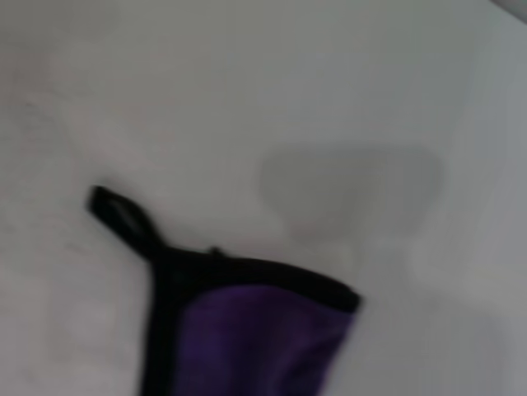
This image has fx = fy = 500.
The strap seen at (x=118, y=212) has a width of 1.9 centimeters.
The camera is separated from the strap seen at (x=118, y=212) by 26.9 centimeters.
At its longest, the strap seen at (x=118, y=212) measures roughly 5.0 centimeters.
